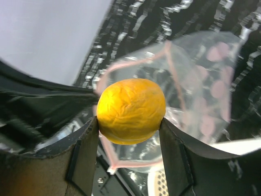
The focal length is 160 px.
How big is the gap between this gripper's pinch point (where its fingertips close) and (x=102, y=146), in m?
0.382

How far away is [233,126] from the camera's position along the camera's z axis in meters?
0.302

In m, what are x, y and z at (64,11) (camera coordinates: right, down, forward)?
(-0.214, -0.278, 0.497)

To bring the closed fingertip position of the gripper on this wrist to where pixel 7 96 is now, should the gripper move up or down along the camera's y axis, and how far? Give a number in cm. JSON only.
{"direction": "up", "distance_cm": 2.3}

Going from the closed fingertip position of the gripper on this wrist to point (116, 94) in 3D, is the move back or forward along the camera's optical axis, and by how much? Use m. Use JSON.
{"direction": "back", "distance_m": 0.019}

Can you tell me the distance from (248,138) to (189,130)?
0.106 meters

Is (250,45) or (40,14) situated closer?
(250,45)

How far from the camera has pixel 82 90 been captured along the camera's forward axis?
197 mm

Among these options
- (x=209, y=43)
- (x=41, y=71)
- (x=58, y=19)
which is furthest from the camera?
(x=41, y=71)

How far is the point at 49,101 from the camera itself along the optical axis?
0.176m

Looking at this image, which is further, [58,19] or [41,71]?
[41,71]

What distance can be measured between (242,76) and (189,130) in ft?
0.478

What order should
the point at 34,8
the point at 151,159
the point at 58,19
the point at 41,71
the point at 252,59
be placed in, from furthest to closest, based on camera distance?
1. the point at 41,71
2. the point at 58,19
3. the point at 34,8
4. the point at 151,159
5. the point at 252,59

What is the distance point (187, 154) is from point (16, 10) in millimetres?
555

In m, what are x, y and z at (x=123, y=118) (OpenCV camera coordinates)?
(-0.007, 0.015, 0.126)

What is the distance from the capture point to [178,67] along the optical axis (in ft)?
1.213

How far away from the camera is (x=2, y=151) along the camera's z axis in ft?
0.127

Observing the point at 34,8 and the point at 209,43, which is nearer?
the point at 209,43

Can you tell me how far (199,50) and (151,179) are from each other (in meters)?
0.284

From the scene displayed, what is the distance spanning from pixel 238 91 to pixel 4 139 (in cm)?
36.3

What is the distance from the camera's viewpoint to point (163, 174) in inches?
12.49

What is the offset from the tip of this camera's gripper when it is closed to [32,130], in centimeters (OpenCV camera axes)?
(-10.7, 1.4, 2.4)

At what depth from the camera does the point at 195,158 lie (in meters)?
0.063

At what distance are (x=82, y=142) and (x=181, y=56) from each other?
33.6cm

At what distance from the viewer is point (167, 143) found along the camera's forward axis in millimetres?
112

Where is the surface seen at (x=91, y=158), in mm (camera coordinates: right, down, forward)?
(-27, 39, 105)

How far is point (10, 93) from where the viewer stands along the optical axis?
150 millimetres
